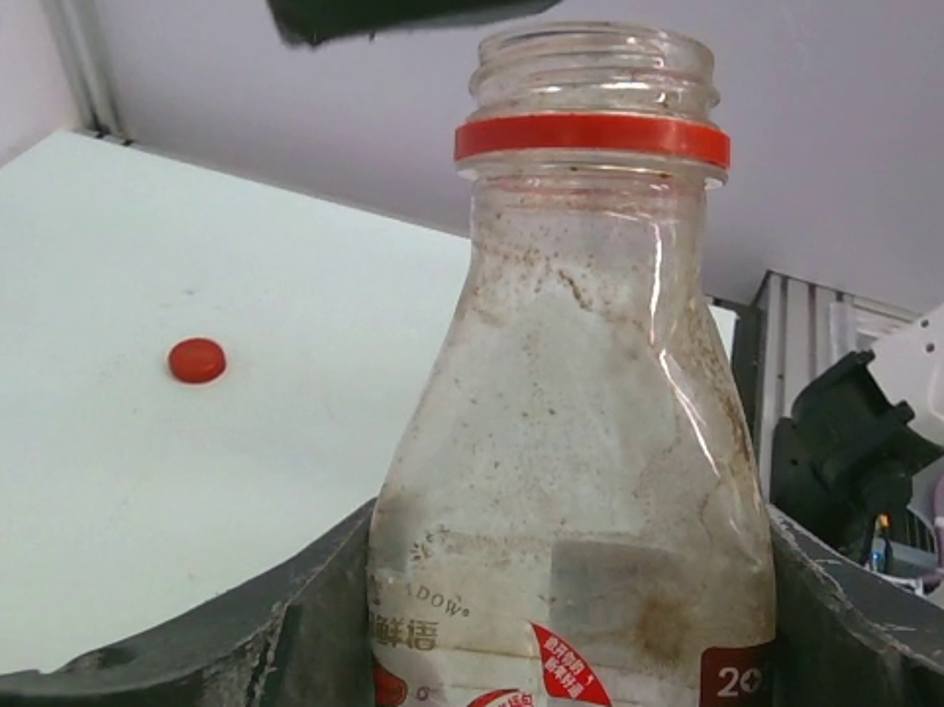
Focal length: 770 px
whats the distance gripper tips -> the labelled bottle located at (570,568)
1.9 inches

